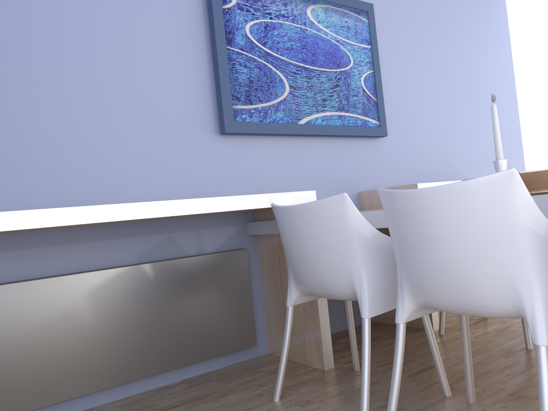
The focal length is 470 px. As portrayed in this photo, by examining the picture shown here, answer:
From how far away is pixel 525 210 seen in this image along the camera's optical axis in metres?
1.14

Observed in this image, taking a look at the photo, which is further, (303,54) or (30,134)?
(303,54)

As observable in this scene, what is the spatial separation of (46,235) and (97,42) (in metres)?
0.90

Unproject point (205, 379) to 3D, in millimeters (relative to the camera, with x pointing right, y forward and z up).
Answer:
(-326, 2253, -827)

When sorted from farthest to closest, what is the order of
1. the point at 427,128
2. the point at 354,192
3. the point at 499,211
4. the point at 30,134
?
the point at 427,128 → the point at 354,192 → the point at 30,134 → the point at 499,211

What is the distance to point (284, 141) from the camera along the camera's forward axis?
276 cm

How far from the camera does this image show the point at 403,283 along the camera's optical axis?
1.46 m

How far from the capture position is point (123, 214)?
1.72 m

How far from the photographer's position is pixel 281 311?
8.05 ft

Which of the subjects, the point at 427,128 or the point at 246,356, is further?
the point at 427,128

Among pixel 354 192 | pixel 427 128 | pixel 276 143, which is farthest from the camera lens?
pixel 427 128

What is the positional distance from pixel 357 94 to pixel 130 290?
1.86m

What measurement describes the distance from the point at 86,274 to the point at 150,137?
28.0 inches

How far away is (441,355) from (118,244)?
1.60m

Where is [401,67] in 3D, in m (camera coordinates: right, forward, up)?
(0.92, 3.43, 1.00)

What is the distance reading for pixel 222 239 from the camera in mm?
2471

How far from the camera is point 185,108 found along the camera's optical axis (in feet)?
7.90

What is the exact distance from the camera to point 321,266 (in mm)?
1704

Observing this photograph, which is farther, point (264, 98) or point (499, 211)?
point (264, 98)

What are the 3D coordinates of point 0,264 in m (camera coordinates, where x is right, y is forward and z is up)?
(-1.09, 1.88, -0.23)

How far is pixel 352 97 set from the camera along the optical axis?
3.02m

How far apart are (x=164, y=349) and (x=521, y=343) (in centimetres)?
170

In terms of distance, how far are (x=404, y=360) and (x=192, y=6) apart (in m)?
2.07
